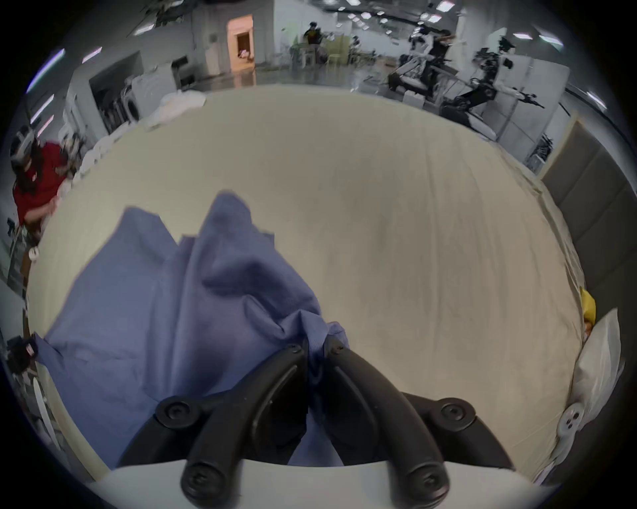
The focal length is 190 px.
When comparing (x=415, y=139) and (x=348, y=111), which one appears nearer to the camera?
(x=415, y=139)

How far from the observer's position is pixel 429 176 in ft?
0.727

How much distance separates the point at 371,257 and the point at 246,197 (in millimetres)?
138

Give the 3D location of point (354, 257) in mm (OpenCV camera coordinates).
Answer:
(30, 2, 155)

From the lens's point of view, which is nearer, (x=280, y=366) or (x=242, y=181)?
(x=280, y=366)

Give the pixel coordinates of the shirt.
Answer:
(154, 309)

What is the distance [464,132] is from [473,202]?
410 millimetres

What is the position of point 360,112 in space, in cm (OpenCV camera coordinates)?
(9.1, -31.2, 32.8)

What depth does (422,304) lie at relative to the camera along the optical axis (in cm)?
13.7

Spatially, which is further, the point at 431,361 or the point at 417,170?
the point at 417,170

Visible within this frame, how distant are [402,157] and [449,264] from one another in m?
0.175

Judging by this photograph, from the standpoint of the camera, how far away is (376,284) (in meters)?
0.145

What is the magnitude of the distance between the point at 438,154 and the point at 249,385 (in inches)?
15.25

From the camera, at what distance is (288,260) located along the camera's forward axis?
0.496 feet

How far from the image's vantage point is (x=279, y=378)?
6.6 centimetres

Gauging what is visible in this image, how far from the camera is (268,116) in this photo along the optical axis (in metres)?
0.297

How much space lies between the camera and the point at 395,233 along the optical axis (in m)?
0.169

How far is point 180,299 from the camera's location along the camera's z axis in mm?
117
